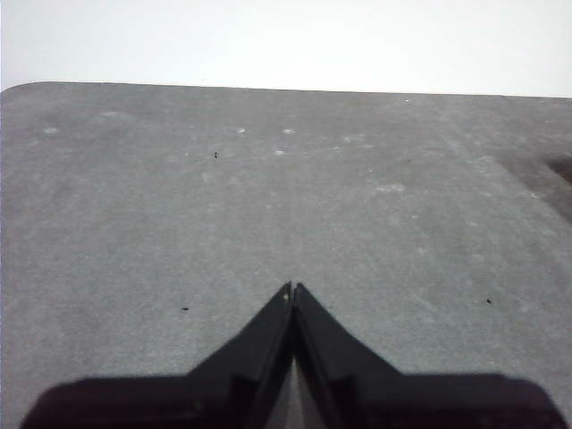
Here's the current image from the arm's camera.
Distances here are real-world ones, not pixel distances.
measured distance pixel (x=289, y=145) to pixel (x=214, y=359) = 444 mm
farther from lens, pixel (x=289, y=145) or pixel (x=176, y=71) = pixel (x=176, y=71)
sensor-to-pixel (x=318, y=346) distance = 89 mm
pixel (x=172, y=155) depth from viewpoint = 468 mm
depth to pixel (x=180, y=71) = 674 mm
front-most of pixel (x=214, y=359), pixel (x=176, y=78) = pixel (x=214, y=359)
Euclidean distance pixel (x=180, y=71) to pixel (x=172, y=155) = 270 mm
